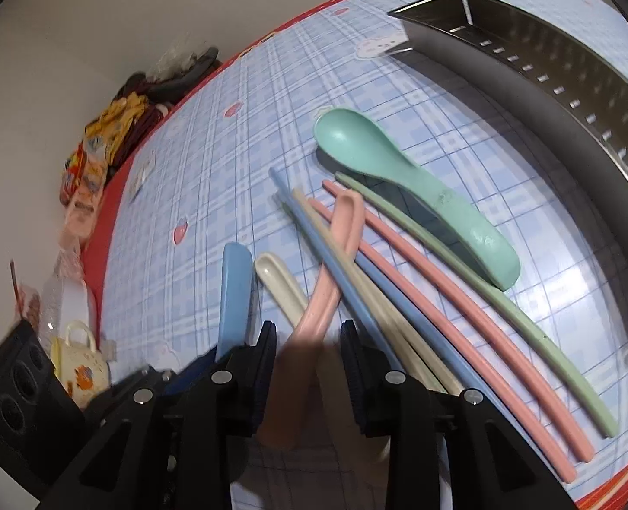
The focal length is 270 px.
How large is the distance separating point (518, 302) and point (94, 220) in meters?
0.80

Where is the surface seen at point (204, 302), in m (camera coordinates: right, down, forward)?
(-0.084, 0.036, 0.191)

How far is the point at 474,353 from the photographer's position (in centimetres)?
9.4

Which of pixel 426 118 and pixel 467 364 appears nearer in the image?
pixel 467 364

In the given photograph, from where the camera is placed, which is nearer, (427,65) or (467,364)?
(467,364)

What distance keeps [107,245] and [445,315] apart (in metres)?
0.52

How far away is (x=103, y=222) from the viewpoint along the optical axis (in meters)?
0.45

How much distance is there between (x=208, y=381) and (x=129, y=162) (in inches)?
24.85

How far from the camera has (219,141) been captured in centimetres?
26.3

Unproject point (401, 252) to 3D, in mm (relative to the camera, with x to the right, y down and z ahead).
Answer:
(44, -1, 129)

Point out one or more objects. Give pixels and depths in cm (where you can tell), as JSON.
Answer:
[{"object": "long steel tray", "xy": [567, 102]}, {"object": "cream spoon", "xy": [282, 292], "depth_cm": 14.9}, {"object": "pink spoon", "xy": [343, 231], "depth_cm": 13.7}, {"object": "mug", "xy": [79, 360]}, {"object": "green spoon", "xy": [395, 170], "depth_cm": 12.9}]

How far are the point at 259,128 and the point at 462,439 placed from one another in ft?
0.88

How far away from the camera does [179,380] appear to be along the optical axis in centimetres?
11.7

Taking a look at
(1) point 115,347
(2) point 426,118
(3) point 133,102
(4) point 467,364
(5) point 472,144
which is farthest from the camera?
(3) point 133,102

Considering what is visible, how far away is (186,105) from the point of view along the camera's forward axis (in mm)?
396

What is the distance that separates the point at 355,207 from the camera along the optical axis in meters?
0.14

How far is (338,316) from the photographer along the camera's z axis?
135 mm

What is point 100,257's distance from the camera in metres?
0.39
